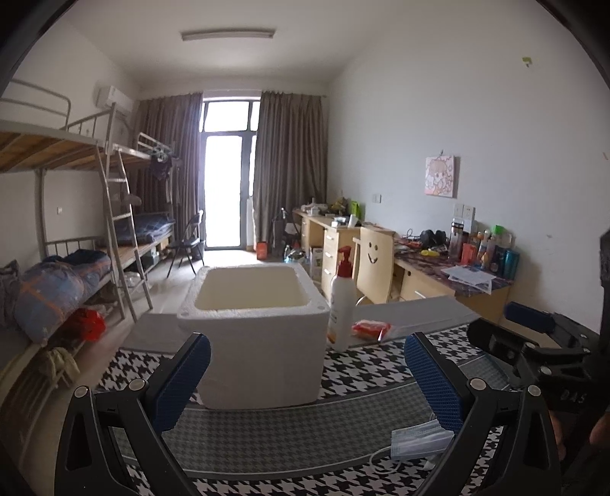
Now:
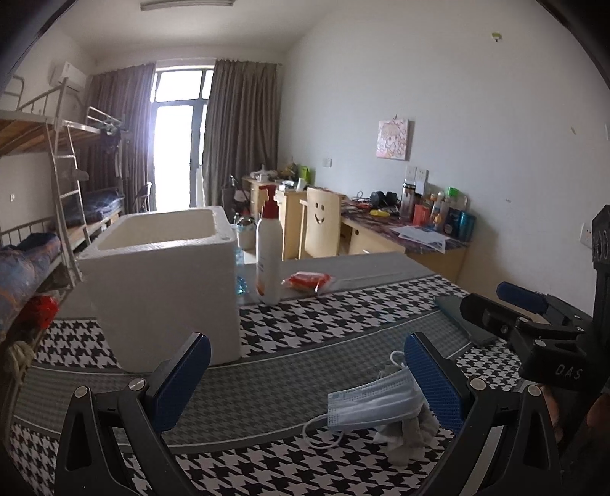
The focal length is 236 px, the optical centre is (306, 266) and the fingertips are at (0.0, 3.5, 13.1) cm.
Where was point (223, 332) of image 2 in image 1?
[307, 380]
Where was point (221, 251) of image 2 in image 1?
[318, 319]
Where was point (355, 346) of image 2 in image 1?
[413, 390]
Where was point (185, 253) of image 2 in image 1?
[286, 320]
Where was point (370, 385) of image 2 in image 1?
[426, 424]
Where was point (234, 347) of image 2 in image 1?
[314, 392]
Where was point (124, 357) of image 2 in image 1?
[210, 397]
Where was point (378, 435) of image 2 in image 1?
[428, 464]
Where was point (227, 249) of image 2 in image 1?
[323, 318]
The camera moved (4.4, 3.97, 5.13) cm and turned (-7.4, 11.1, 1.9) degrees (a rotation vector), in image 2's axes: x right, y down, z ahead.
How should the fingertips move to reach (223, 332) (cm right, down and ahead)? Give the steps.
Same point in image 1: (307, 380)
Lens distortion: too large to triangulate
Depth ~ 24.7 cm
Right of the camera ~ -9.4 cm
Down from the camera ~ 7.4 cm
Offset = (right, down, depth) - fingertips = (-9.4, 7.4, 24.7) - (0.0, 3.5, 13.1) = (-9.4, 3.9, 11.6) cm
Between the fingers? no
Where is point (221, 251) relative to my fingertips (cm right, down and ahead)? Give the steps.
Same point in image 1: (318, 319)
Lens distortion: too large to triangulate
Depth ~ 20.8 cm
Right of the camera ~ -7.9 cm
Down from the camera ~ -1.4 cm
Offset = (right, down, depth) - fingertips = (-7.9, -1.4, 20.8) - (0.0, 3.5, 13.1) = (-7.9, -4.9, 7.7) cm
Between the fingers? no
